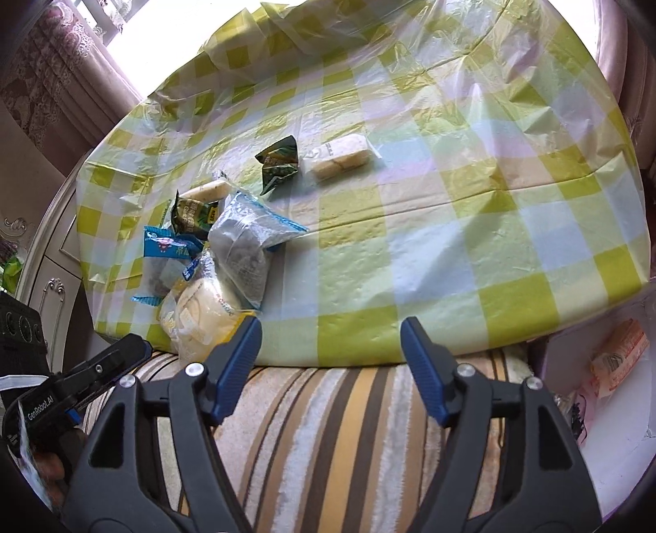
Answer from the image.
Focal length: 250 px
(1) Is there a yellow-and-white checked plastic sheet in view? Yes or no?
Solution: yes
